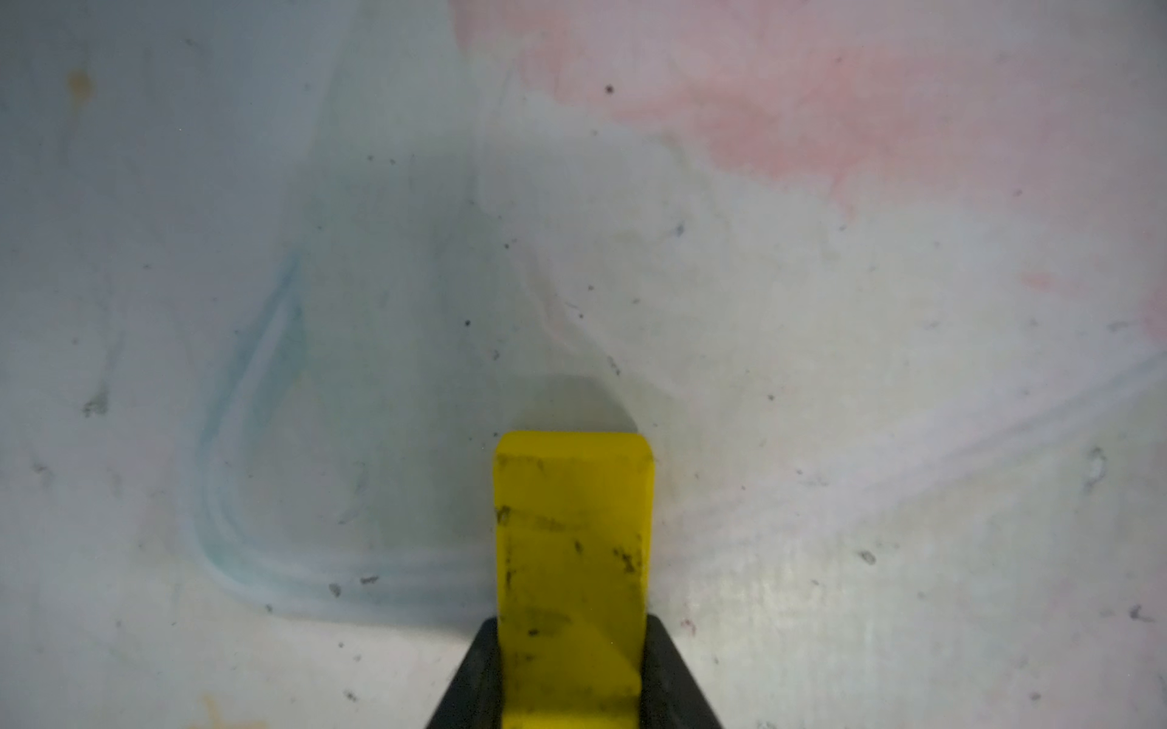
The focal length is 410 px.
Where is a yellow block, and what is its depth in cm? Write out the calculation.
Pixel: (573, 482)
Endpoints: (498, 580), (647, 580)
Apparent span = 647 − 498 = 149 px
Real span ≈ 2.8 cm
Depth = focal length × real span / apparent span = 410 × 2.8 / 149 = 7.7 cm
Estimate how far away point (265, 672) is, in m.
0.101
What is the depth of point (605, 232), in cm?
7.7
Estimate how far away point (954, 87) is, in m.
0.069
